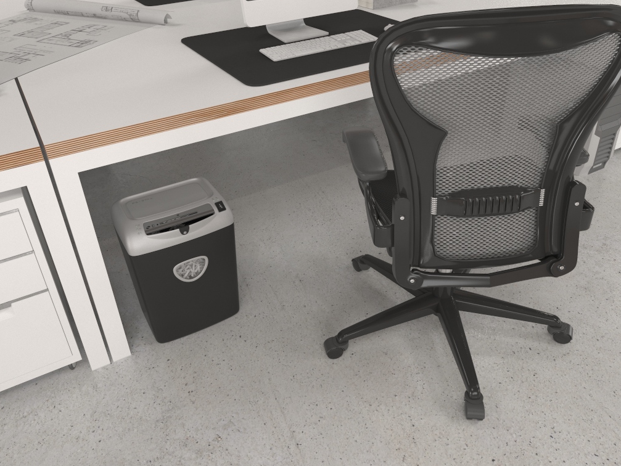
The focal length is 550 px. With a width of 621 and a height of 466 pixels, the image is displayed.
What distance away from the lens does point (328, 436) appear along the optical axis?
153 centimetres

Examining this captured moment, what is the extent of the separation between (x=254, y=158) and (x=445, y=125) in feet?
6.03

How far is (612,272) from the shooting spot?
6.76 ft

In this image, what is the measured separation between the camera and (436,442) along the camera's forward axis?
4.94ft

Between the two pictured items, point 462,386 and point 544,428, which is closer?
point 544,428

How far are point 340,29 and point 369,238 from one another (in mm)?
862

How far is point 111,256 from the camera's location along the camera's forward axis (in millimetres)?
2253

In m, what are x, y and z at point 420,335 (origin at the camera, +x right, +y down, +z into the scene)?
(0.37, 0.34, 1.83)

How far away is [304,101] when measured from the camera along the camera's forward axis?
5.47ft

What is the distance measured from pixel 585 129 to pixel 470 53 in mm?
398

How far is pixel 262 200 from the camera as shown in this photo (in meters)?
2.58

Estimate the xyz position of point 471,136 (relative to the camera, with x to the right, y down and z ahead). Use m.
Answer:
(0.37, -0.22, 1.24)

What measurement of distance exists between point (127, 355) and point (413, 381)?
91 centimetres

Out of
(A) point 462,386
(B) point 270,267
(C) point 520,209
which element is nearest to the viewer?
(C) point 520,209

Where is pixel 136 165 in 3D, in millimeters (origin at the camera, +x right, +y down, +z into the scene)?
(-938, -365, 2930)

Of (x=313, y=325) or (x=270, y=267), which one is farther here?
(x=270, y=267)

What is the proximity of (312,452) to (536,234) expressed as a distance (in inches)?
32.9

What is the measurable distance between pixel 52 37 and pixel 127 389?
148cm

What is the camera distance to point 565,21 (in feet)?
3.55

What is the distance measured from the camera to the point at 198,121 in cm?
152

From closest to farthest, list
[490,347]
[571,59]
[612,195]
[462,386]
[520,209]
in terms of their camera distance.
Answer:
[571,59] < [520,209] < [462,386] < [490,347] < [612,195]

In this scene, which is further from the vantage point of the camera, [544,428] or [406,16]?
[406,16]

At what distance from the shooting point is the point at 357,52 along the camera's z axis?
1880mm
